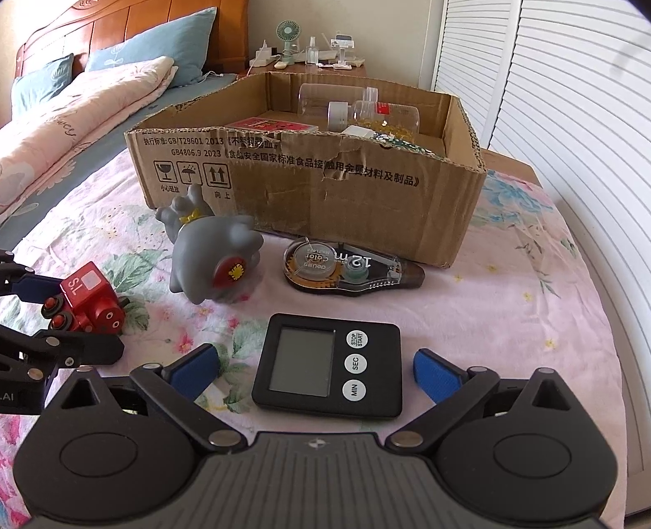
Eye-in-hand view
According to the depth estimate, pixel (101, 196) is 0.259 metres from the camera.
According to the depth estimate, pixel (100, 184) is 0.281 metres from the camera.
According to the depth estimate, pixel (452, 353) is 0.154 metres from the camera.
